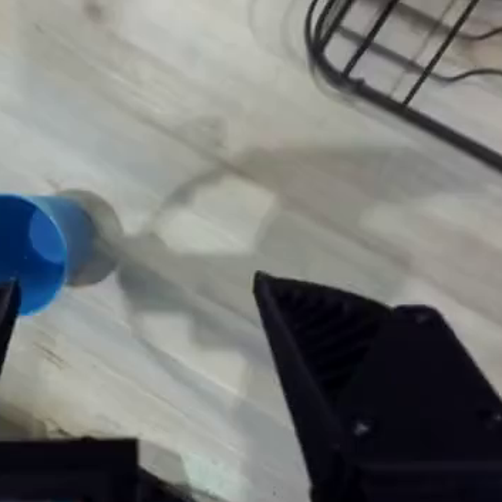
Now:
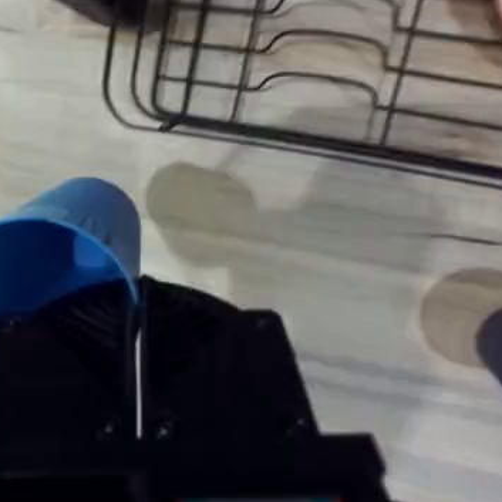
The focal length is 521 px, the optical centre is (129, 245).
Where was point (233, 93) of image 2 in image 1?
[415, 75]
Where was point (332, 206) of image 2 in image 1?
[465, 239]
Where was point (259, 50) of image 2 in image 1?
[469, 36]
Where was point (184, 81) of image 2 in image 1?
[360, 40]
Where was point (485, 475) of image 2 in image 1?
out of view
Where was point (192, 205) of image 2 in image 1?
[312, 184]
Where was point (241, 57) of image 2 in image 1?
[438, 38]
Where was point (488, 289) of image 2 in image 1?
out of view
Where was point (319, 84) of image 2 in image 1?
out of view
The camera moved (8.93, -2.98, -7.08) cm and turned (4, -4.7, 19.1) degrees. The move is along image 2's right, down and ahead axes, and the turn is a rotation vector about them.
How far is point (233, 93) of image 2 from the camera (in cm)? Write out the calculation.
Same point in image 1: (415, 75)
Lens distortion: small
Without the rotation = (415, 75) rotated by (-4, 4.7, -19.1) degrees = (396, 15)
Parallax in x = 396 − 233 = 163 px
Pixels from centre = 396 − 129 = 267 px
Depth = (focal length × move right − pixels from centre × move ahead) / parallax = (521 × 8.93 − 267 × (-7.08)) / 163 = (4652.53 − (-1890.36)) / 163 = 6542.89 / 163 = 40.1 cm
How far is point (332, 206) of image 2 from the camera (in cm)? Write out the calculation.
Same point in image 1: (465, 239)
Lens distortion: small
Without the rotation = (465, 239) rotated by (-4, 4.7, -19.1) degrees = (510, 153)
Parallax in x = 510 − 332 = 178 px
Pixels from centre = 510 − 129 = 381 px
Depth = (focal length × move right − pixels from centre × move ahead) / parallax = (521 × 8.93 − 381 × (-7.08)) / 178 = (4652.53 − (-2697.48)) / 178 = 7350.01 / 178 = 41.3 cm
